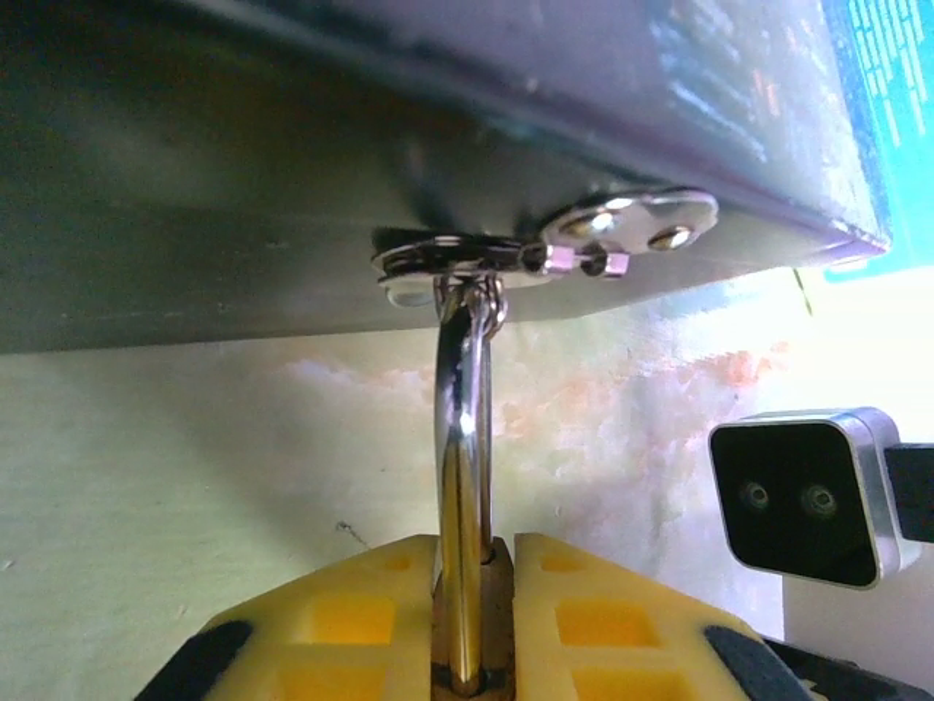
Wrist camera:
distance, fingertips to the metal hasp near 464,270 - 4.6 centimeters
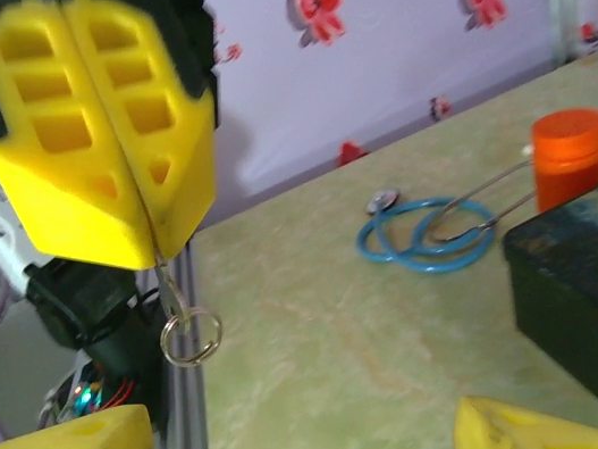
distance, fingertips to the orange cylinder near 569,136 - 33.6 centimeters
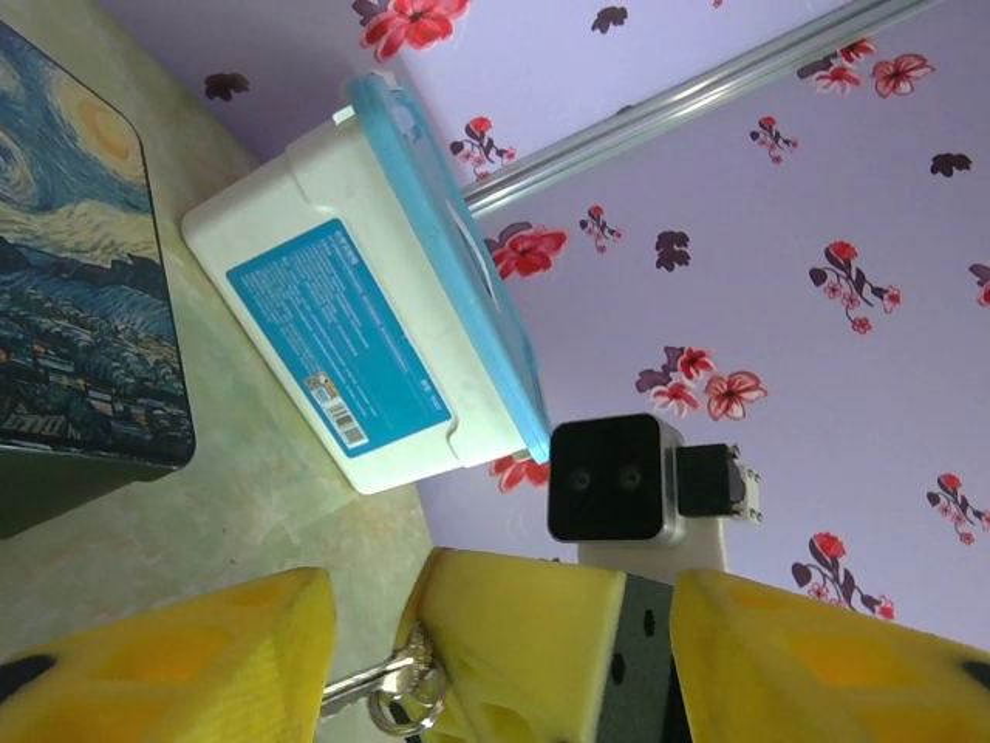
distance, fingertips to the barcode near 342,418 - 42.9 centimeters
